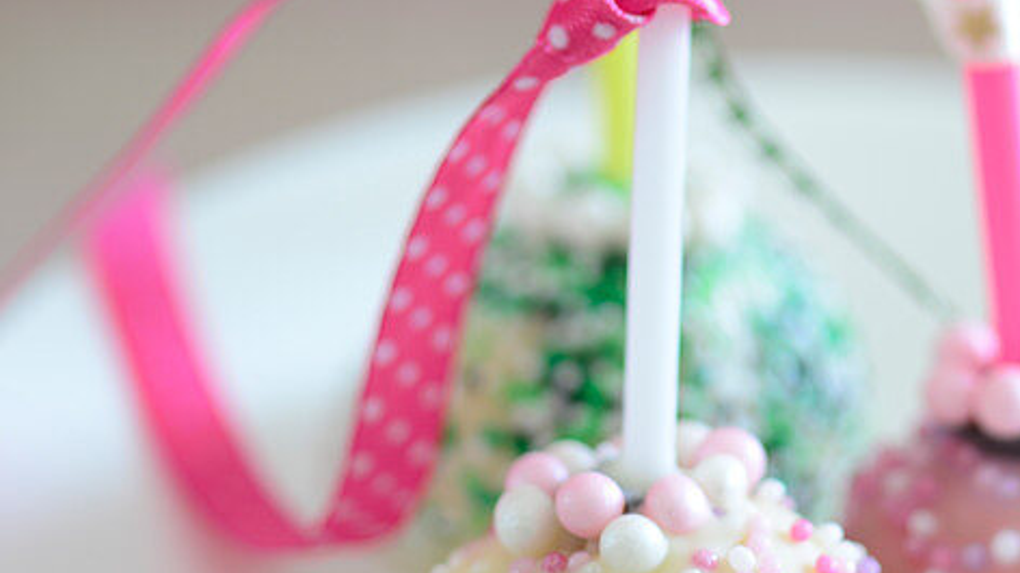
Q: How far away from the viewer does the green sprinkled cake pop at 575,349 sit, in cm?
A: 35.1 cm
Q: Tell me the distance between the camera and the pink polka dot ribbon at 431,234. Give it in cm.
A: 33.1 cm
